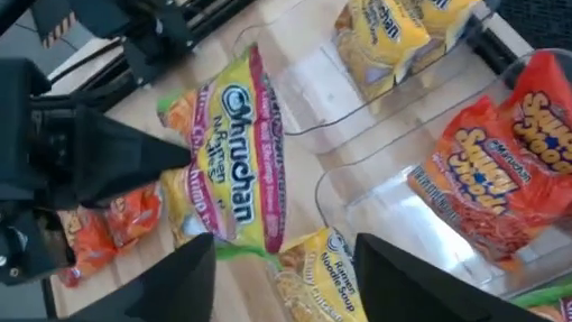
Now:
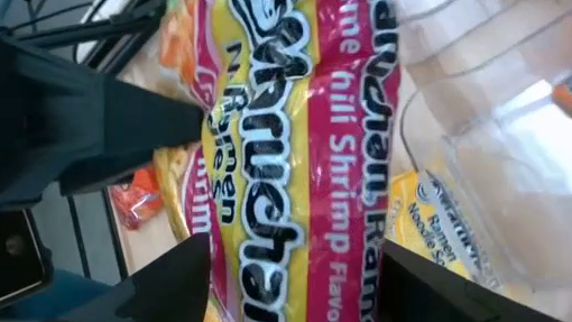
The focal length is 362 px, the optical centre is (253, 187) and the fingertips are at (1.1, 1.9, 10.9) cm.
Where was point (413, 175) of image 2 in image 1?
[324, 231]
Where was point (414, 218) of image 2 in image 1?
[325, 263]
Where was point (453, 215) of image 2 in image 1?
[352, 260]
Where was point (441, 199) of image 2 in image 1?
[344, 249]
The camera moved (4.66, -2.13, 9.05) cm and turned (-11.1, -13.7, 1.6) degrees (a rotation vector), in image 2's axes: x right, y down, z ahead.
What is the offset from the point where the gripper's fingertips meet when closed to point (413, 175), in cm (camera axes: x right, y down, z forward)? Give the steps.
Match in image 1: (324, 231)
Lens distortion: small
Without the rotation = (324, 231) rotated by (11.1, 13.7, -1.6) degrees = (420, 158)
Shift in y = 158 - 175 = -17 px
Pixels from centre = 158 - 187 = -29 px
Depth = (focal length * move down - pixels from centre * move ahead) / shift = (362 * (-2.13) - (-29) * 9.05) / (-17) = (-771.06 - (-262.45)) / (-17) = -508.61 / (-17) = 29.9 cm
Right of the camera = (x - centre x) * depth / focal length = (413 - 253) * 29.9 / 362 = 13.2 cm
Down from the camera = (y - centre y) * depth / focal length = (175 - 187) * 29.9 / 362 = -1.0 cm
Offset = (right, down, depth) - fingertips = (13.2, -1.0, 29.9) - (1.1, 1.9, 10.9) = (12.1, -2.9, 19.0) cm
Between the fingers? no
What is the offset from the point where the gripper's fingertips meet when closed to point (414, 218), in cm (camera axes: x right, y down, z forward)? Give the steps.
Match in image 1: (325, 263)
Lens distortion: small
Without the rotation = (325, 263) rotated by (11.1, 13.7, -1.6) degrees = (420, 191)
Shift in y = 191 - 218 = -27 px
Pixels from centre = 191 - 187 = 4 px
Depth = (focal length * move down - pixels from centre * move ahead) / shift = (362 * (-2.13) - 4 * 9.05) / (-27) = (-771.06 - 36.2) / (-27) = -807.26 / (-27) = 29.9 cm
Right of the camera = (x - centre x) * depth / focal length = (414 - 253) * 29.9 / 362 = 13.3 cm
Down from the camera = (y - centre y) * depth / focal length = (218 - 187) * 29.9 / 362 = 2.6 cm
Offset = (right, down, depth) - fingertips = (13.3, 2.6, 29.9) - (1.1, 1.9, 10.9) = (12.2, 0.7, 19.0) cm
Between the fingers? no
